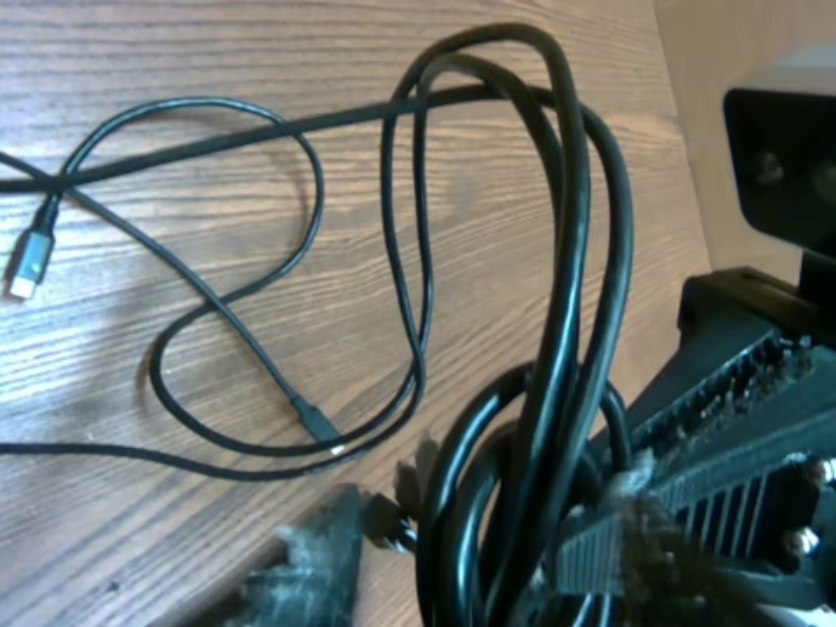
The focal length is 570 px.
[request] If the small dark plug near (317, 424) were in the middle of the frame, which direction, right or left, would the camera turn to put the silvery plug near (23, 276) there instead?
[reply] Left.
[request] Working left-to-right across the frame, which of the silvery plug near (23, 276) and the small dark plug near (317, 424) gets handled last, the silvery plug near (23, 276) or the small dark plug near (317, 424)?
[reply] The small dark plug.
